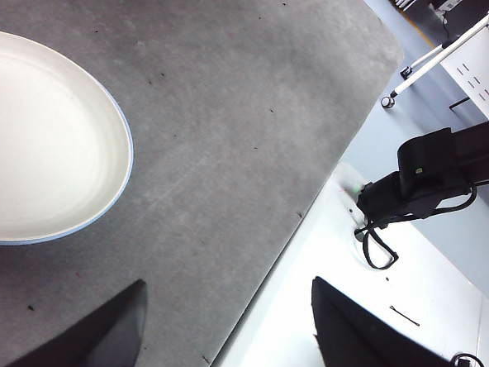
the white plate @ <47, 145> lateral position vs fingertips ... 17 centimeters left
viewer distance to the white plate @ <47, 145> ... 34 centimeters
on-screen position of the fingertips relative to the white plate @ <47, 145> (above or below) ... below
